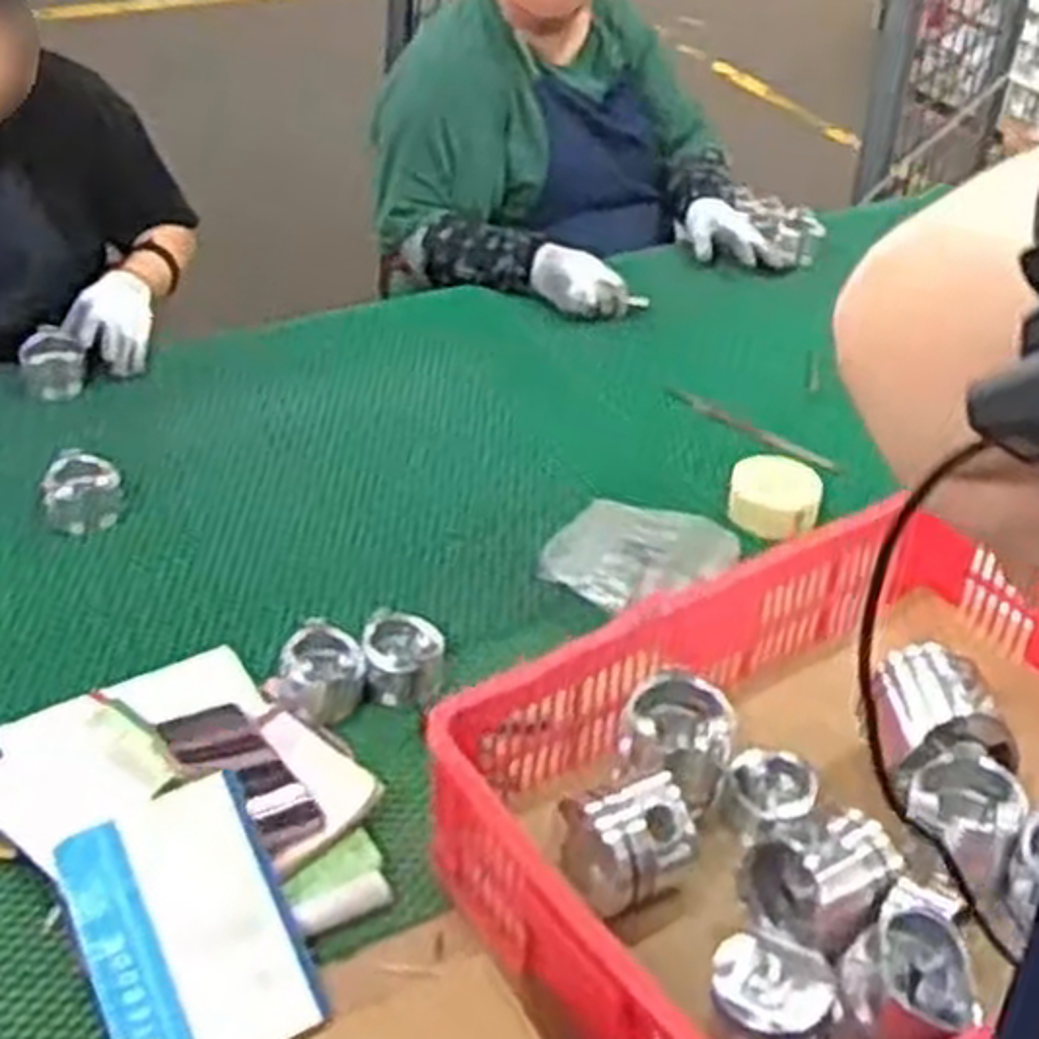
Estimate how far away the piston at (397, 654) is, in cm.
126.0
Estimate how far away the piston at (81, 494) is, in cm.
145.8
